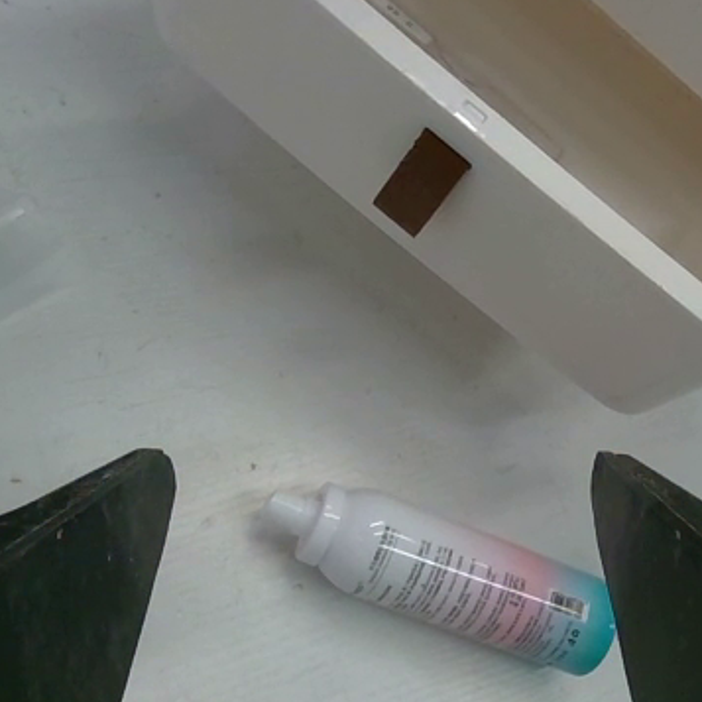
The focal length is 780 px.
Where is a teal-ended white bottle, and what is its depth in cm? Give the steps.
Pixel: (453, 577)
Endpoints: (421, 618), (456, 526)
Size in the image = sqrt((456 - 421)^2 + (618 - 526)^2) = 98 px
Physical size: about 4.0 cm
Depth = focal length * physical size / size in the image = 780 * 4.0 / 98 = 31.8 cm
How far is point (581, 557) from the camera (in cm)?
38.4
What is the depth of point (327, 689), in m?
0.321
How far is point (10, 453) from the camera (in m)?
0.307
